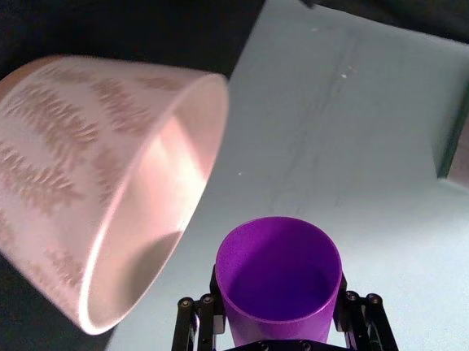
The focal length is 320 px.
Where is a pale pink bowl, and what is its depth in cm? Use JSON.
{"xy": [101, 189], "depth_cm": 10.6}
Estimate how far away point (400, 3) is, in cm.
70.2
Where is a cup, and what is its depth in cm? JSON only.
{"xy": [278, 280], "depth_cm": 16.6}
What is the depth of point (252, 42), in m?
0.799
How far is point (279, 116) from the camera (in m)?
0.774
